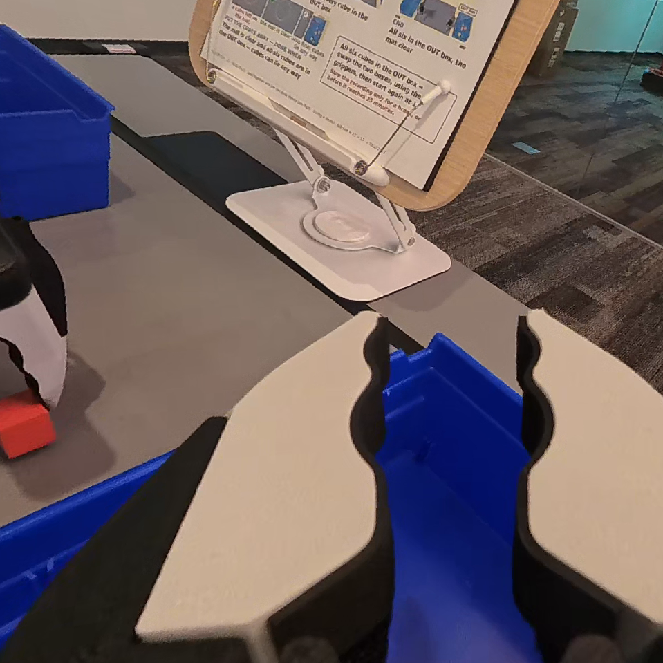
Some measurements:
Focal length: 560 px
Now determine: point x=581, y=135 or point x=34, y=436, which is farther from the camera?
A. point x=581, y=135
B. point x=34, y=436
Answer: A
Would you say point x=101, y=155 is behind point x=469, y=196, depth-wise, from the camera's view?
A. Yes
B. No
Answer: B
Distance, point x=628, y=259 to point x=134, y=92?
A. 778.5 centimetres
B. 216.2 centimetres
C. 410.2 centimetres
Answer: B
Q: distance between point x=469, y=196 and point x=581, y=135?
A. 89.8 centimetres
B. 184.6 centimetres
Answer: B
